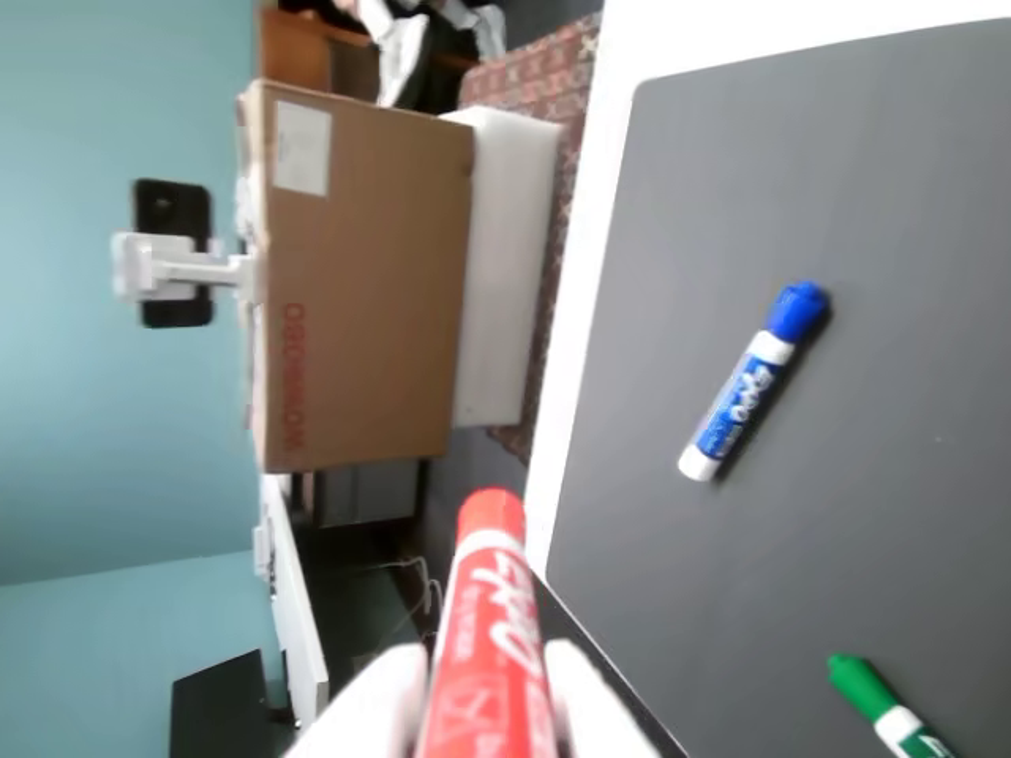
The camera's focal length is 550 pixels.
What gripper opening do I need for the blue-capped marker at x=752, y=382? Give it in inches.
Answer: 0.8 inches
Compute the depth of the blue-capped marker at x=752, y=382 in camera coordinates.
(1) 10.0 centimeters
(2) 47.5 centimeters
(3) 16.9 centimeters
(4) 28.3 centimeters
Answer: 4
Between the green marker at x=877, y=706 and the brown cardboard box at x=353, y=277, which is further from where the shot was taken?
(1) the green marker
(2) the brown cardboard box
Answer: 2
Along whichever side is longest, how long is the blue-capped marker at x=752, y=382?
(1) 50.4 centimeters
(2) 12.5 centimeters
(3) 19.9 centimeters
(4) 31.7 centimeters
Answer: 2
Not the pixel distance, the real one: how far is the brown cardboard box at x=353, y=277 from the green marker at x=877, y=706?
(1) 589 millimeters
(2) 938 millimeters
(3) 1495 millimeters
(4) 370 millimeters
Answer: 1
